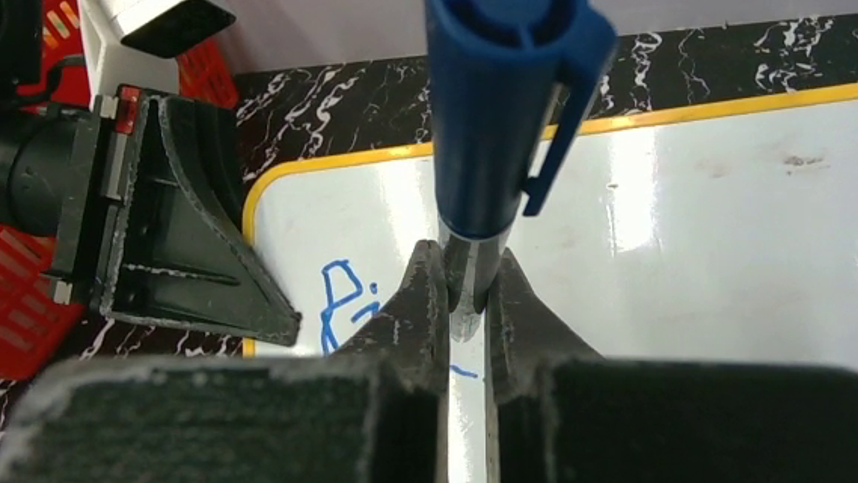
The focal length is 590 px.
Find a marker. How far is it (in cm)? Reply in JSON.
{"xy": [514, 35], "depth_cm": 4.8}
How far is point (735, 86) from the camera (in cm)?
51.5
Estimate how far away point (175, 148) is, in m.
0.253
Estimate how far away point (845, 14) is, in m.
0.546
